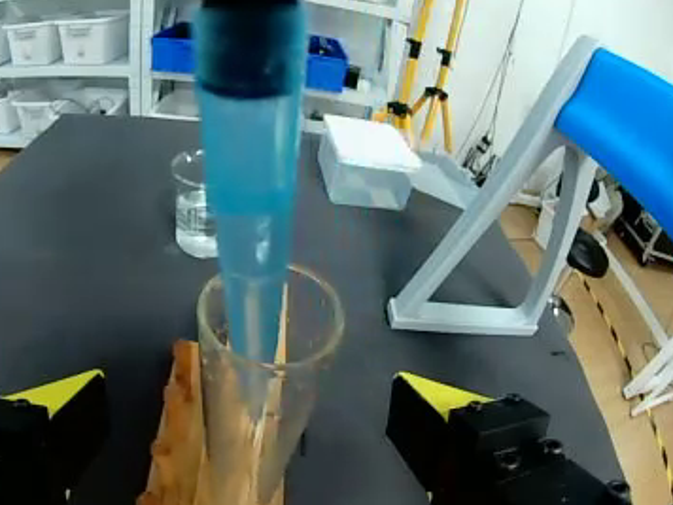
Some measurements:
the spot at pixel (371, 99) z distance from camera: 67.4 inches
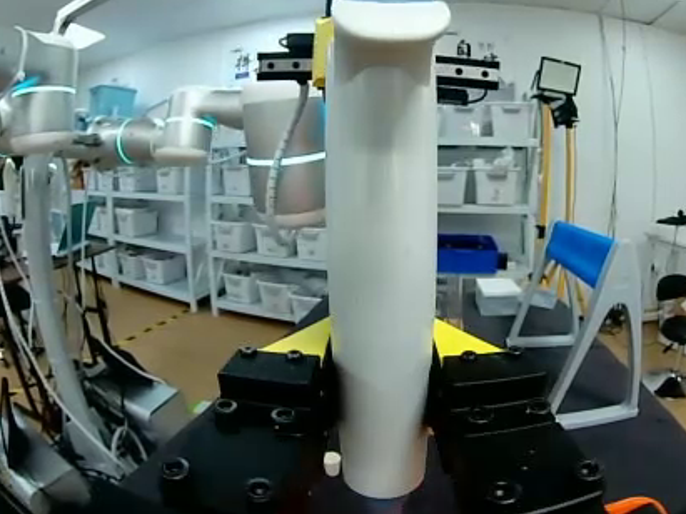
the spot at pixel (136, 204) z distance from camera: 132.2 inches
